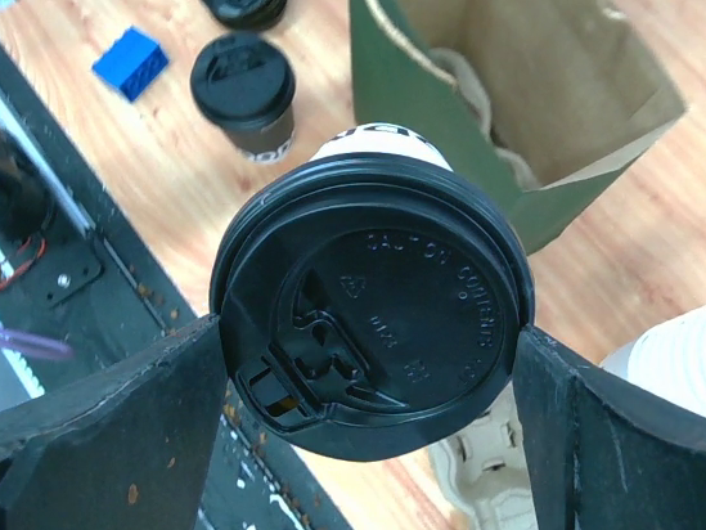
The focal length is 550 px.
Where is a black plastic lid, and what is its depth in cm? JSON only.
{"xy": [372, 283], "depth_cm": 13.6}
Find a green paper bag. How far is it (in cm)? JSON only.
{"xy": [584, 97], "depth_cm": 38.7}
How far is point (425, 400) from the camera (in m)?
0.148
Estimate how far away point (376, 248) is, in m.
0.132
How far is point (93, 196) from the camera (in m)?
0.572
